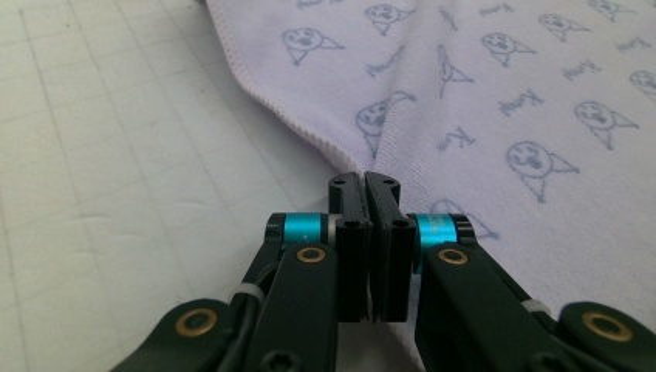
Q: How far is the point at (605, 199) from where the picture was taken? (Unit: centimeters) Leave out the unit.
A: 12.8
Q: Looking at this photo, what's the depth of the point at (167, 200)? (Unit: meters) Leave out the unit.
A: 0.112
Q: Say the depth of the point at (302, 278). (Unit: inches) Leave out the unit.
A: 2.4
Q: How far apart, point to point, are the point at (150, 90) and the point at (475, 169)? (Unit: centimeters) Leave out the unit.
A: 13.4
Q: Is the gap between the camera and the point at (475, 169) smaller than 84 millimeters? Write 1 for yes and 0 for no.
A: 0
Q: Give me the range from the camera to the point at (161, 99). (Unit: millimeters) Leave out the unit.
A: 136
